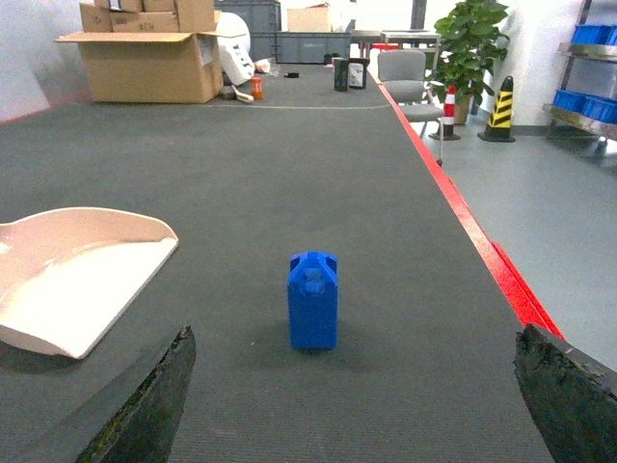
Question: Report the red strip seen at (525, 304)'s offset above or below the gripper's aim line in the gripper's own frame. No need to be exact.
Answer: 21 cm down

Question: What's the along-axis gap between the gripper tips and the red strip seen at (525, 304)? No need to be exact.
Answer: around 27 cm

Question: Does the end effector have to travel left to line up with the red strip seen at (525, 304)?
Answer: no

